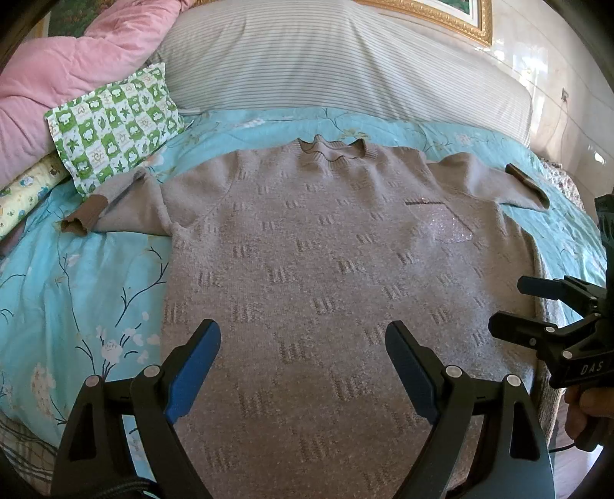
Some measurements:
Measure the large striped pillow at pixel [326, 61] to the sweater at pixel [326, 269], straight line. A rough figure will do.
about 54 centimeters
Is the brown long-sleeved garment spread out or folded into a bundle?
Spread out
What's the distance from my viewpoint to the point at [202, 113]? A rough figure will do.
about 51 centimeters
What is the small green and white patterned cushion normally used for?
Resting the head on
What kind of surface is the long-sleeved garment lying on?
It is lying on a bed covered with a light blue floral sheet.
